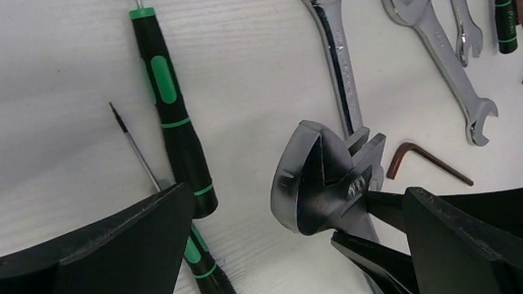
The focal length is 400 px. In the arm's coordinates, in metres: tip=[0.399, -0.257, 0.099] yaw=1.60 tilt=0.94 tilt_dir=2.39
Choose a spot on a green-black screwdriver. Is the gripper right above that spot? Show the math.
Green-black screwdriver: at (174, 117)
Spot straight below the gripper: (298, 193)
Error right in the picture ≈ -0.017 m
Error up in the picture ≈ 0.023 m
Picture right, in the arm's axes = (cos(yaw), sin(yaw)) = (cos(1.60), sin(1.60)) = (-0.029, 1.000)
Picture up, in the arm's axes = (-sin(yaw), cos(yaw)) = (-1.000, -0.029)
Move = error right * picture right + error up * picture up = -0.017 * (-0.029, 1.000) + 0.023 * (-1.000, -0.029) = (-0.023, -0.018) m
Goal = tip + move = (0.399, -0.257) + (-0.023, -0.018) = (0.376, -0.275) m
Distance to move = sqrt((-0.023)^2 + (-0.018)^2) = 0.029 m
Lined up (within 0.02 m)? 0.029 >= 0.02, so no
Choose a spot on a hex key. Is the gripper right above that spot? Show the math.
Hex key: at (425, 155)
Spot straight below the gripper: (298, 193)
Error right in the picture ≈ 0.200 m
Error up in the picture ≈ -0.040 m, ignoring height (the point only appears above the landing spot because of the viewpoint)
Picture right, in the arm's axes = (cos(yaw), sin(yaw)) = (cos(1.60), sin(1.60)) = (-0.029, 1.000)
Picture up, in the arm's axes = (-sin(yaw), cos(yaw)) = (-1.000, -0.029)
Move = error right * picture right + error up * picture up = 0.200 * (-0.029, 1.000) + (-0.040) * (-1.000, -0.029) = (0.034, 0.201) m
Goal = tip + move = (0.399, -0.257) + (0.034, 0.201) = (0.433, -0.056) m
Distance to move = sqrt(0.034^2 + 0.201^2) = 0.204 m
Lined up (within 0.02 m)? 0.204 >= 0.02, so no
